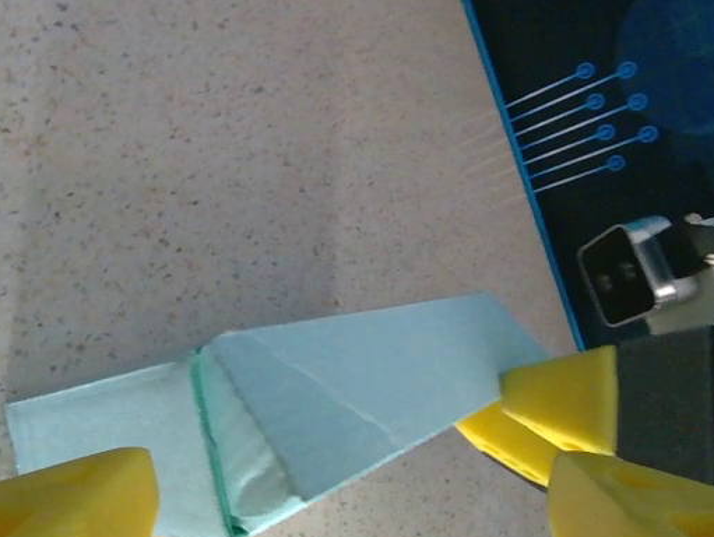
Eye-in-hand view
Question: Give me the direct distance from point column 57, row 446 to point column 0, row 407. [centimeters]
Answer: approximately 3.3 centimeters

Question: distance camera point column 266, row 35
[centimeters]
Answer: approximately 32.7 centimeters

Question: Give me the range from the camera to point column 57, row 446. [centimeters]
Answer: approximately 15.2 centimeters

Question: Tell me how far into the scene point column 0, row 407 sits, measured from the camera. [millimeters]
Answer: approximately 169 millimeters

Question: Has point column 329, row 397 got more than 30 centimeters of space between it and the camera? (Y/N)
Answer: N

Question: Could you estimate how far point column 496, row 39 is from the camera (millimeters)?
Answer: approximately 675 millimeters

